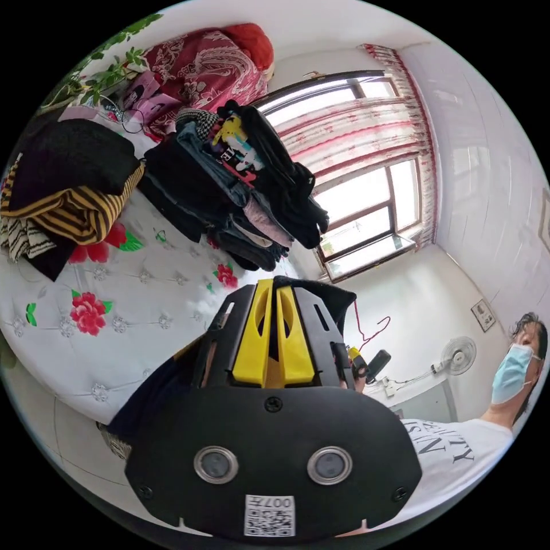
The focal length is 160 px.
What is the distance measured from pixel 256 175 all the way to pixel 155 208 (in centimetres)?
34.5

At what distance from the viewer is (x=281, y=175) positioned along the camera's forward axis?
432mm

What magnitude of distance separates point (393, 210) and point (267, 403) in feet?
9.87

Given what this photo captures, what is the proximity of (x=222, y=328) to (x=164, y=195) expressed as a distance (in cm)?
55.6

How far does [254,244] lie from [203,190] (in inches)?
14.13

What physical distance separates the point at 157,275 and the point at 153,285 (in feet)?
0.11

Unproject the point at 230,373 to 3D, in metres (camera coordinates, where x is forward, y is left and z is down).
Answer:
(0.061, 0.020, 0.041)

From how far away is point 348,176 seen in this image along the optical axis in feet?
5.08

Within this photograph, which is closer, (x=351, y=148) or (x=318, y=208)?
(x=318, y=208)

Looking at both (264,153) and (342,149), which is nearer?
(264,153)

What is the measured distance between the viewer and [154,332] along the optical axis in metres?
0.29

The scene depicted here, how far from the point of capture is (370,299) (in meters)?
2.22

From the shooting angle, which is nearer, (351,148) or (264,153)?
(264,153)

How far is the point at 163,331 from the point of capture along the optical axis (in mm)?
310

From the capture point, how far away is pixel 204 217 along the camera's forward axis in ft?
1.73

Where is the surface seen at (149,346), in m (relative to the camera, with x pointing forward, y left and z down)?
(0.259, 0.271, 0.145)

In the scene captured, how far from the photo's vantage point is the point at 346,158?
4.662 ft

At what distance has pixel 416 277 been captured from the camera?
1.98m

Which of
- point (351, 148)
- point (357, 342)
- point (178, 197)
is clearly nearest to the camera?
point (178, 197)

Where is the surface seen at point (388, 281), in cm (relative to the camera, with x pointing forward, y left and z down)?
(219.8, -177.9, 4.2)

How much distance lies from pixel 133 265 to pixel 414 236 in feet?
10.73

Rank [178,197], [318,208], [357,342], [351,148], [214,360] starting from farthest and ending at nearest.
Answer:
[357,342] > [351,148] > [318,208] > [178,197] > [214,360]

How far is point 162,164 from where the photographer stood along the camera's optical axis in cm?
32.4
